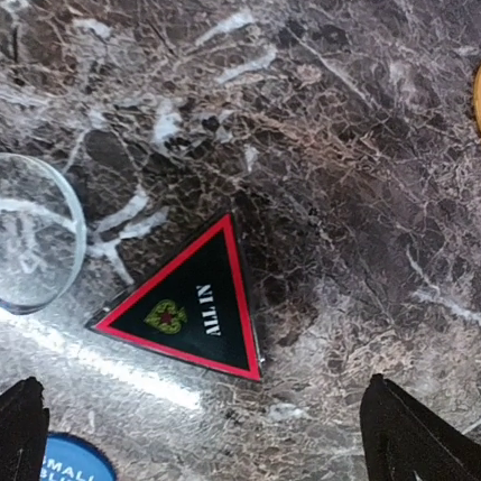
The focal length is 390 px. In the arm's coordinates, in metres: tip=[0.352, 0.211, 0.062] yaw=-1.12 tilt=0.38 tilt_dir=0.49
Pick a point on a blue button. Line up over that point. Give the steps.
Blue button: pixel (72, 459)
Where the gripper would land: (206, 357)
Error right in the picture ≈ -0.060 m
Error up in the picture ≈ -0.061 m
Picture right, in the arm's axes = (cos(yaw), sin(yaw)) = (cos(-1.12), sin(-1.12)) = (0.436, -0.900)
Picture up, in the arm's axes = (-sin(yaw), cos(yaw)) = (0.900, 0.436)
Move = error right × picture right + error up × picture up = -0.060 × (0.436, -0.900) + (-0.061) × (0.900, 0.436) = (-0.081, 0.027) m
Goal = tip + move = (0.352, 0.211) + (-0.081, 0.027) = (0.271, 0.238) m
Length of the move = √((-0.081)² + 0.027²) = 0.085 m
Lined up to begin with (within 0.02 m)? 0.085 ≥ 0.02, so no
